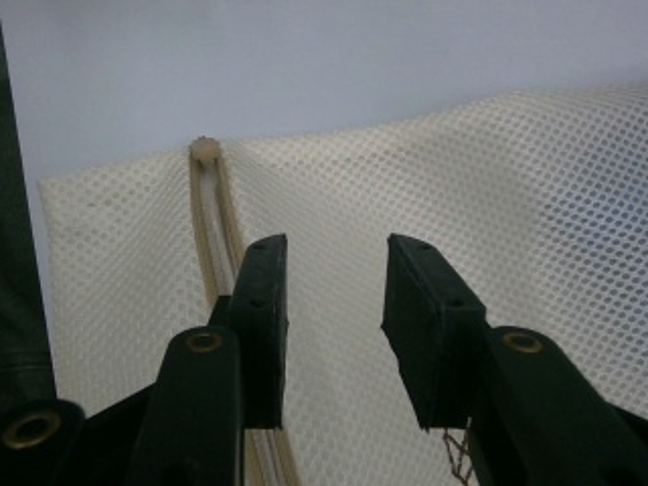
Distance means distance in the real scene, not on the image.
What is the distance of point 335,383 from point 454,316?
10.6 cm

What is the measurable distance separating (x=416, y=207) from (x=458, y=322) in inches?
5.16

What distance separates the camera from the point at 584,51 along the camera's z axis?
25.1 centimetres

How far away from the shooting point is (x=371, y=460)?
0.539 feet

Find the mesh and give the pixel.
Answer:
[529, 183]

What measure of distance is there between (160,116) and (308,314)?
0.109 meters

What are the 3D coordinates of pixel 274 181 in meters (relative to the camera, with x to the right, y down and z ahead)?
(-0.021, -0.026, 0.189)

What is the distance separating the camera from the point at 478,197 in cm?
19.7

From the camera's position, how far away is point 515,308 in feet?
0.624

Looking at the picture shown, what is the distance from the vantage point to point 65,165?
0.179 meters

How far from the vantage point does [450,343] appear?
73mm

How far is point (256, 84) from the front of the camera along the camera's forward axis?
0.673 ft

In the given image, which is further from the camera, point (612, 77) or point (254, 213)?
point (612, 77)

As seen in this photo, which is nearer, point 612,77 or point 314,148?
point 314,148

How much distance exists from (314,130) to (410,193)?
53 mm

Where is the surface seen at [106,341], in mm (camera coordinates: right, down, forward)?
(-81, 36, 159)

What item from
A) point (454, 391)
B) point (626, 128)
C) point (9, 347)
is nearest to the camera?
point (454, 391)

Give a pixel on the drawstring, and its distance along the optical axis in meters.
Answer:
(211, 203), 0.173 meters

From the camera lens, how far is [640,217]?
0.189 m
